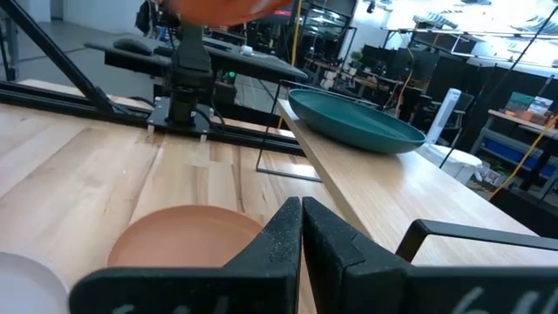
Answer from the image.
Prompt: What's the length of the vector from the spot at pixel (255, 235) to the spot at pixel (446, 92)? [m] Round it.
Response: 4.57

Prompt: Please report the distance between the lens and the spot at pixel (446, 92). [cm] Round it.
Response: 405

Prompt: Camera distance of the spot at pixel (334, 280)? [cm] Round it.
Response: 6

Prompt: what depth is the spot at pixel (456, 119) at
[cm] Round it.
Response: 438

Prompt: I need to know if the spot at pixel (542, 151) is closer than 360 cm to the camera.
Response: Yes.

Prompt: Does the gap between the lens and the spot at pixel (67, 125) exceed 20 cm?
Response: Yes.

